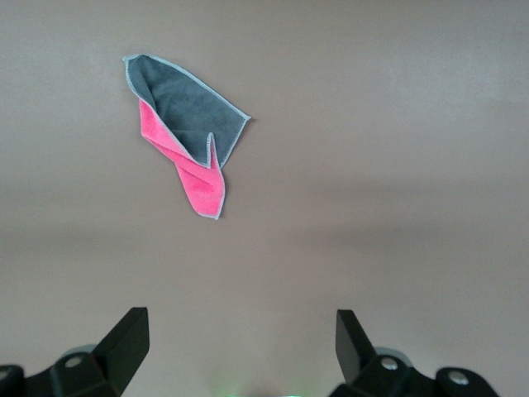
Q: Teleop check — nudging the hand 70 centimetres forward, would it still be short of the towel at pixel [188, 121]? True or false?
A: False.
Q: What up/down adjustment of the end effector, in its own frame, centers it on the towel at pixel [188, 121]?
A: Up 146 millimetres.
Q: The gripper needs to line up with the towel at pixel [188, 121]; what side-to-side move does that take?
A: Left 118 millimetres.
